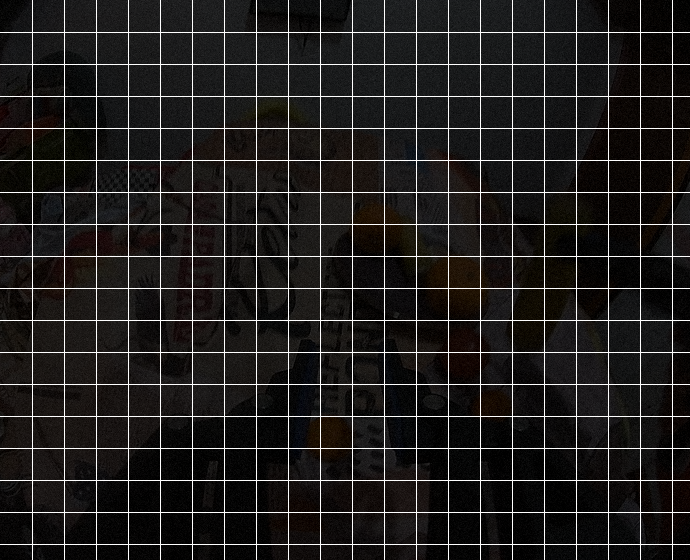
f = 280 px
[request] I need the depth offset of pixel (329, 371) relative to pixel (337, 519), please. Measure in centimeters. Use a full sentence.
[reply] The camera's distance to pixel (329, 371) is greater than its distance to pixel (337, 519) by 8.9 centimetres.
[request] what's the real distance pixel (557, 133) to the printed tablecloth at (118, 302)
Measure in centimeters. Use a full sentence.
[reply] The Euclidean distance from pixel (557, 133) to the printed tablecloth at (118, 302) measures 227.1 centimetres.
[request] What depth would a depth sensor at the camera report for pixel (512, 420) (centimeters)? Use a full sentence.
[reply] By my estimate, pixel (512, 420) is 6.1 centimetres from the camera.
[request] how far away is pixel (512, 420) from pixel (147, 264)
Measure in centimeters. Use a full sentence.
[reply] Measured point to point, pixel (147, 264) and pixel (512, 420) are 29.8 centimetres apart.
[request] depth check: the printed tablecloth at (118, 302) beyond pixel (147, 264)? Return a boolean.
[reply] false
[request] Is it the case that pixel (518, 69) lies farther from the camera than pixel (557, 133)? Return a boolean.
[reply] false
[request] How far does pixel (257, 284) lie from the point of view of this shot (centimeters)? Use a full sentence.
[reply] Pixel (257, 284) has a depth from the camera of 27.1 centimetres.
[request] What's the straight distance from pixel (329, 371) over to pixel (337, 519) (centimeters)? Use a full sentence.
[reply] distance from pixel (329, 371) to pixel (337, 519) is roughly 12.1 centimetres
